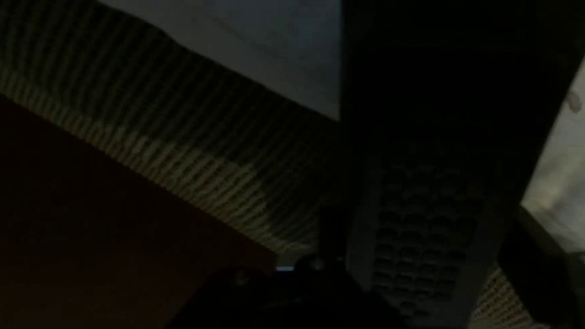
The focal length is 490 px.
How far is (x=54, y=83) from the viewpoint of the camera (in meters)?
0.219

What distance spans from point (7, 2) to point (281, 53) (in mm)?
117

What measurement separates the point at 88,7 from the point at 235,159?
79mm

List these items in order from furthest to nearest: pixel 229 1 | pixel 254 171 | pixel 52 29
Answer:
pixel 254 171, pixel 52 29, pixel 229 1

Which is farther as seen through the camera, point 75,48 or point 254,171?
point 254,171

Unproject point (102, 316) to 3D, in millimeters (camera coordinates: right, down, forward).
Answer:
(-164, 133, 442)

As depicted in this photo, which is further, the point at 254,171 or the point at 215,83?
the point at 254,171

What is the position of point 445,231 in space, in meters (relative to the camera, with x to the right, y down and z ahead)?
(0.044, 0.019, 0.137)

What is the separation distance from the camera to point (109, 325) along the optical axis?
443 mm

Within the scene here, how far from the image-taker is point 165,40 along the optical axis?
0.613ft

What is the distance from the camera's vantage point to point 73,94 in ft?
0.723

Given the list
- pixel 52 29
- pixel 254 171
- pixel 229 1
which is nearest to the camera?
pixel 229 1

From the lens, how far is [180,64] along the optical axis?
193 millimetres

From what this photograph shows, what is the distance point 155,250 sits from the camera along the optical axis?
47.4 cm

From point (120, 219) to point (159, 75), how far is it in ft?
1.000

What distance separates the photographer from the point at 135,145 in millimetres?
234

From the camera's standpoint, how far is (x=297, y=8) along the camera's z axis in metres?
0.123

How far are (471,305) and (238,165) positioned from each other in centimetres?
11.3

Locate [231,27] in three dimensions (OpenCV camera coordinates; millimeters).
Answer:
(-15, -34, 126)

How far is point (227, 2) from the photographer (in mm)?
122

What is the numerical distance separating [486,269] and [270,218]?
11.8cm

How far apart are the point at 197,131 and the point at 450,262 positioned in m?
0.116
